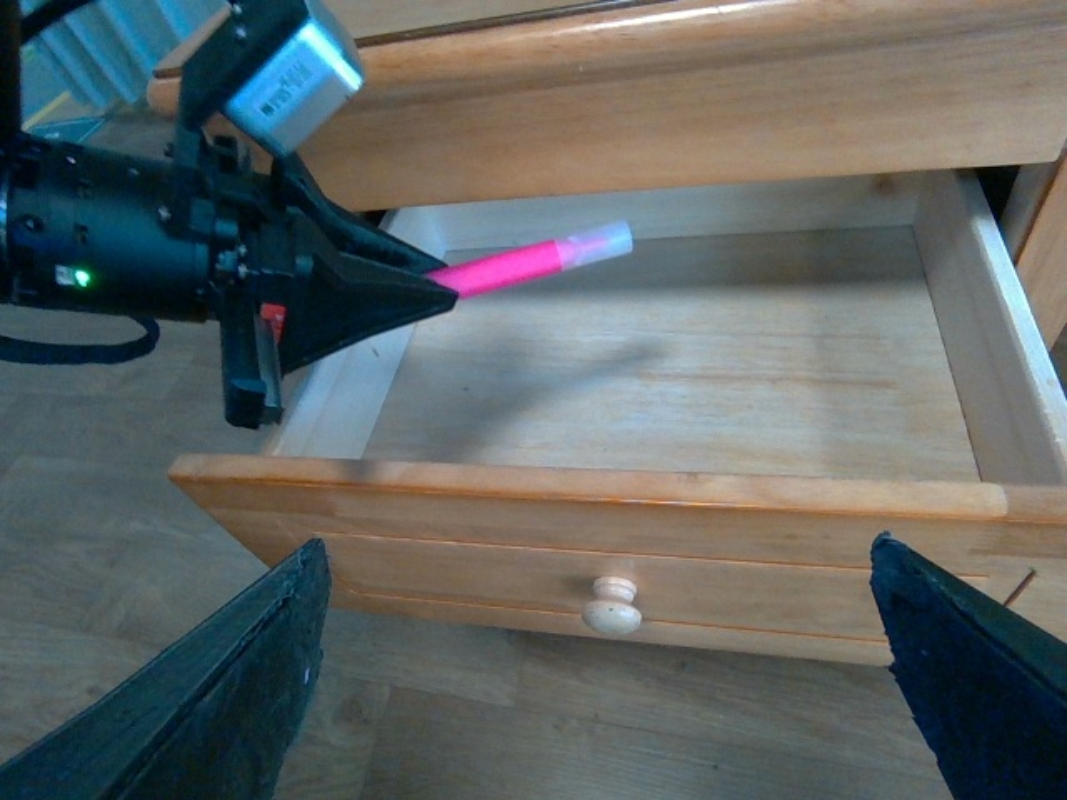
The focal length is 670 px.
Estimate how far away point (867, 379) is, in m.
0.37
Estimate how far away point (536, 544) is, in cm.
26.9
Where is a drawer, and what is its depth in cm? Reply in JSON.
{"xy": [809, 370], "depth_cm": 37.8}
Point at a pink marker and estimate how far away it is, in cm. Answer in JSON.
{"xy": [551, 257], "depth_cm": 30.2}
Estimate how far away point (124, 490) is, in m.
0.89
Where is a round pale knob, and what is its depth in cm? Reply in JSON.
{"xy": [612, 615], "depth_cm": 26.7}
